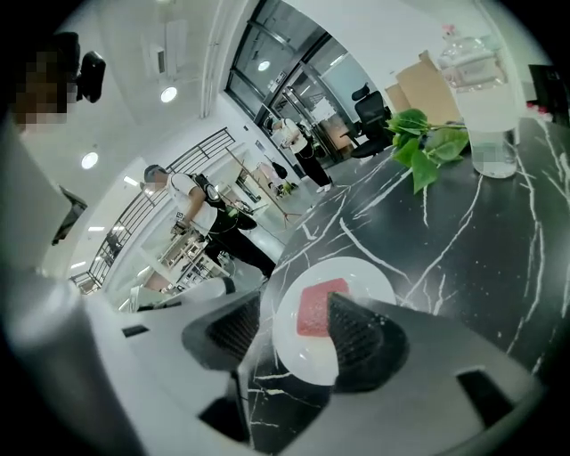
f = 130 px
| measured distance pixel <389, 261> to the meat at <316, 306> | 10 cm |
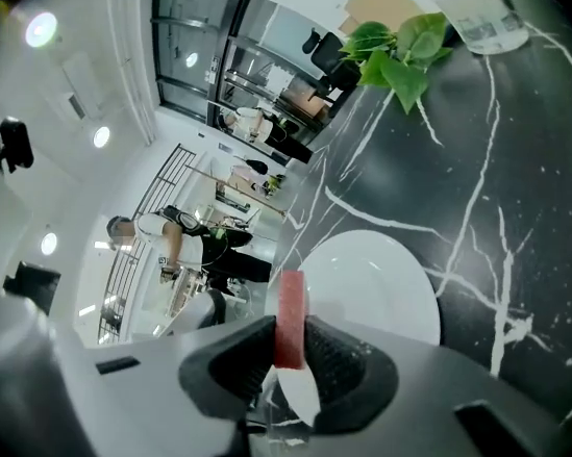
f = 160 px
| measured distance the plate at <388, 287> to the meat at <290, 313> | 6 cm |
